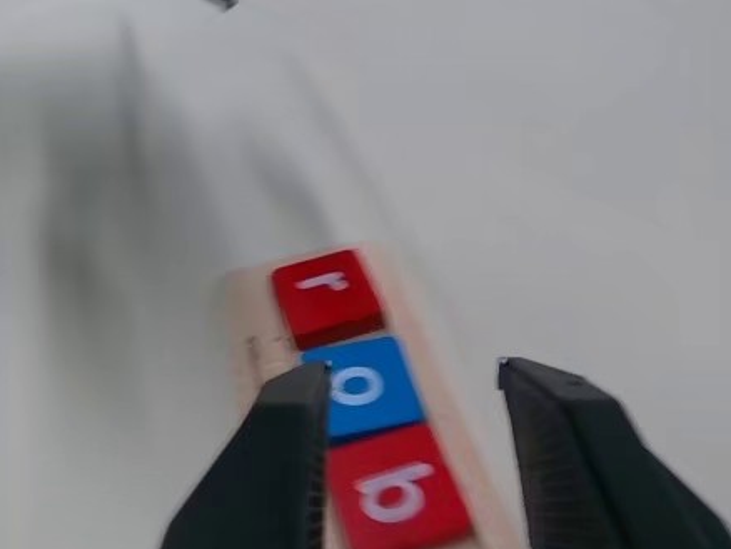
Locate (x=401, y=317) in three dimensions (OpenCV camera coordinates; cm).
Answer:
(1.1, 1.3, 20.1)

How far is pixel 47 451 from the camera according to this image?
182 mm

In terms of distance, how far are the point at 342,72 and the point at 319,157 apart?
5.7cm

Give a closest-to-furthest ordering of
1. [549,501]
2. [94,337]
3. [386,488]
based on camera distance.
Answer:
[549,501] < [386,488] < [94,337]

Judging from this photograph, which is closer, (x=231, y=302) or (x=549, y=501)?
(x=549, y=501)

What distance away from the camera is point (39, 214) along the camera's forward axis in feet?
0.825

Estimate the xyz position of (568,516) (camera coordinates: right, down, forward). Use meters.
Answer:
(0.022, 0.027, 0.072)

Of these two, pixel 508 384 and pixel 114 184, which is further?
pixel 114 184

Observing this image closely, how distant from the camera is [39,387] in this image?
0.649ft

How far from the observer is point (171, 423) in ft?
0.608

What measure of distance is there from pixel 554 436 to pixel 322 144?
0.678ft

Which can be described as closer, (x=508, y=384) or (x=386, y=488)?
(x=508, y=384)

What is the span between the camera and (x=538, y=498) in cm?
8.2

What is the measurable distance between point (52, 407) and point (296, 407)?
145mm

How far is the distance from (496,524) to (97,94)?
251 mm

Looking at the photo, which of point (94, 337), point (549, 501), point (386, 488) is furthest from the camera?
point (94, 337)

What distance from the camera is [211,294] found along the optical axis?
0.713 ft

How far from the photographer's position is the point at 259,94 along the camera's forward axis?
29.0 centimetres

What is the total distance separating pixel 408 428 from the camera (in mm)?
167

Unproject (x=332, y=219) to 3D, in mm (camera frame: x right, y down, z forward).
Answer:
(-12, -19, 237)

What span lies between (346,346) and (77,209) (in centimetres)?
13.1

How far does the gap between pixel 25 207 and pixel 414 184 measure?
0.151 metres

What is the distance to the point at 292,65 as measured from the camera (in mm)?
303
